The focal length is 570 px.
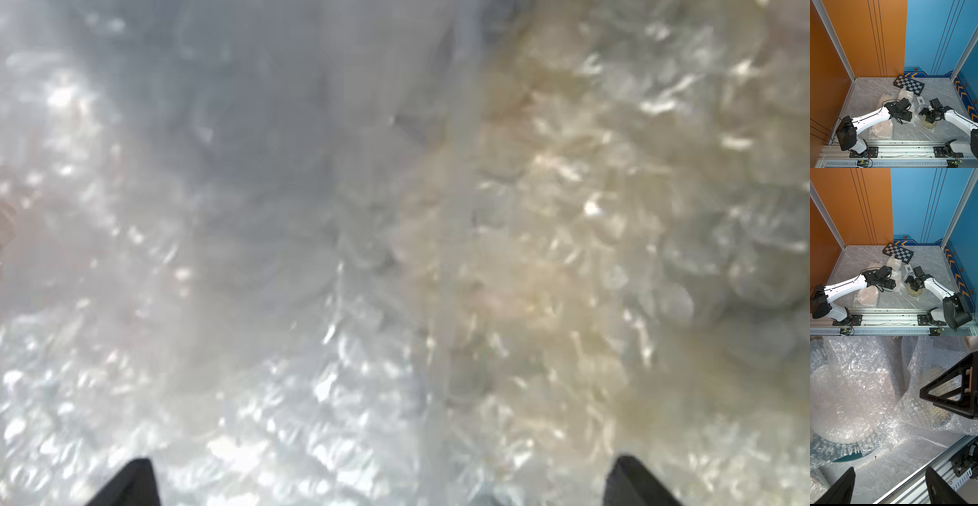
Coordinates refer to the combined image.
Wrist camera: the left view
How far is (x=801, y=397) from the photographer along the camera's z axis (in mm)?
116

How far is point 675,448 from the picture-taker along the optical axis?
0.452 ft

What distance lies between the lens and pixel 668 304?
119 millimetres

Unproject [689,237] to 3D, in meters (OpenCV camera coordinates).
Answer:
(0.053, -0.004, 0.110)

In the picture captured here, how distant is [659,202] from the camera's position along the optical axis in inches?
4.33

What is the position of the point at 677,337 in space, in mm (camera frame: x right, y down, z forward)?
(55, 15, 122)

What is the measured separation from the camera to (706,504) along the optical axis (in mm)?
142

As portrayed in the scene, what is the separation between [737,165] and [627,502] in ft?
0.178

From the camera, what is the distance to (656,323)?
0.403ft

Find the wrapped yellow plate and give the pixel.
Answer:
(802,158)

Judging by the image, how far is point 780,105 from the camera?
3.61 inches

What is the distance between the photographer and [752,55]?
0.089 meters
